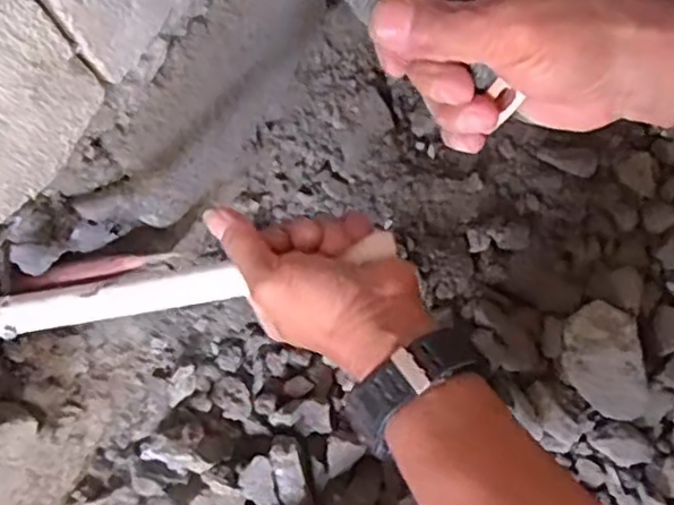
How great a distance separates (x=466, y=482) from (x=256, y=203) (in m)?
0.419

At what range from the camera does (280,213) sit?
70.2 cm

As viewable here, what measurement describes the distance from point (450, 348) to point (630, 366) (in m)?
0.372

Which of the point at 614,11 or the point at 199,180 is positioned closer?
the point at 614,11

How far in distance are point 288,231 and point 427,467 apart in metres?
0.151

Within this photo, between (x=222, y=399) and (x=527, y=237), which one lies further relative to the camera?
(x=527, y=237)

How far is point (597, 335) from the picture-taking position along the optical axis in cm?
68.1

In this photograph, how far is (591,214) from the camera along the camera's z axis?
2.462 ft

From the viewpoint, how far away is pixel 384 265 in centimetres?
40.0

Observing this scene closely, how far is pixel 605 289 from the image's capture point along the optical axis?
28.20 inches

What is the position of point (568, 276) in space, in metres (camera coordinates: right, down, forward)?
(0.227, 0.024, 0.723)

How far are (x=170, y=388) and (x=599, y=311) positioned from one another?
399 mm

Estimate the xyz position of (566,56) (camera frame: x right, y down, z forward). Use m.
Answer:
(0.085, -0.073, 0.272)

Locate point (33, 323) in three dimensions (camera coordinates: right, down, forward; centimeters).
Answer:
(-16.7, 3.9, 40.7)

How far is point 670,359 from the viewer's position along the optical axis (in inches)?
27.69

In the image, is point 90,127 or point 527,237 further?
point 527,237

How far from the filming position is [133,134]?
17.77 inches

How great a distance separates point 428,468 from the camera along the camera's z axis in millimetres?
328

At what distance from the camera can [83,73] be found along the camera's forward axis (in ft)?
1.238

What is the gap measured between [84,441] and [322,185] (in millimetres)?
312

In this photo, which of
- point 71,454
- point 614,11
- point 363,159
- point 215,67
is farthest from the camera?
point 363,159

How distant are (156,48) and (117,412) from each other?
348 millimetres

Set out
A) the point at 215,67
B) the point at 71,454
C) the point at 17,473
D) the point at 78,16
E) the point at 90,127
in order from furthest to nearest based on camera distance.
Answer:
the point at 71,454 → the point at 17,473 → the point at 215,67 → the point at 90,127 → the point at 78,16
